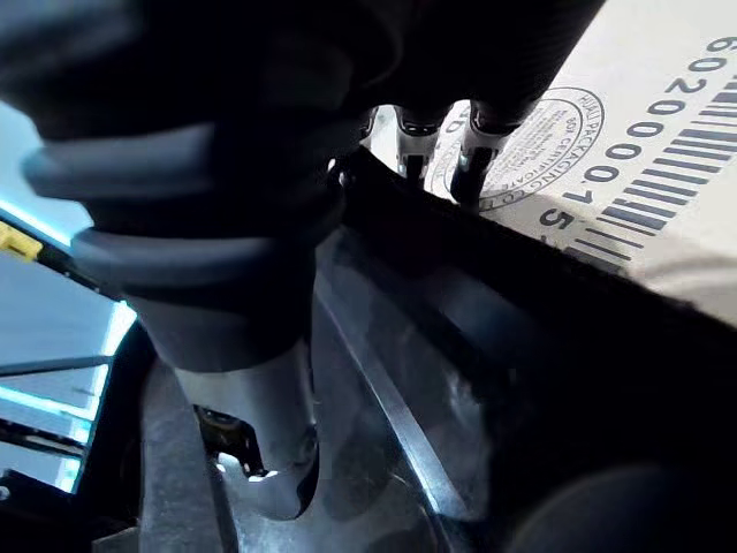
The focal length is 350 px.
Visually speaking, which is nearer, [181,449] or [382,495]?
[382,495]

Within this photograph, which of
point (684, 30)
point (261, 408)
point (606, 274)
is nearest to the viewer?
point (261, 408)

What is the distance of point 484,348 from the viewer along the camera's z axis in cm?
10.3

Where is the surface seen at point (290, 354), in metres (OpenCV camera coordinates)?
(-0.013, 0.012, 0.065)

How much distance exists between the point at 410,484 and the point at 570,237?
8.5cm

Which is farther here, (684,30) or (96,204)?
(684,30)

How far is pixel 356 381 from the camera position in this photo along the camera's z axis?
0.131 m

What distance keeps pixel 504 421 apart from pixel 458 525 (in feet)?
0.094

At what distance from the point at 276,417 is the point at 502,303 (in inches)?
2.79

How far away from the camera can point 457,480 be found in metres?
0.094

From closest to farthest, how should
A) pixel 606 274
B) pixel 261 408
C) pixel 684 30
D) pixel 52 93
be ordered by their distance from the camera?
pixel 52 93 < pixel 261 408 < pixel 606 274 < pixel 684 30

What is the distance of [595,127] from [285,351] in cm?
12.4

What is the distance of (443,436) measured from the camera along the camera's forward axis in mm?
101

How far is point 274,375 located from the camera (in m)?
0.065

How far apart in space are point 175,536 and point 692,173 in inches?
7.41

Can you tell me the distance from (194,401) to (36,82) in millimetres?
54

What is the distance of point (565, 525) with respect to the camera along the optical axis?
7.5 cm

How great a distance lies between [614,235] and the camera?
9.2 cm

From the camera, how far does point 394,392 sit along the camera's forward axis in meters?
0.117

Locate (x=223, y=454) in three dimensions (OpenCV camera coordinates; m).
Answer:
(-0.028, 0.035, 0.073)

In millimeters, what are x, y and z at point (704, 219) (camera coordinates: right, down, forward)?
(78, -15, 79)

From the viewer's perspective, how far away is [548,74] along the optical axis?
0.070 meters

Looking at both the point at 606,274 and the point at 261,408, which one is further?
the point at 606,274
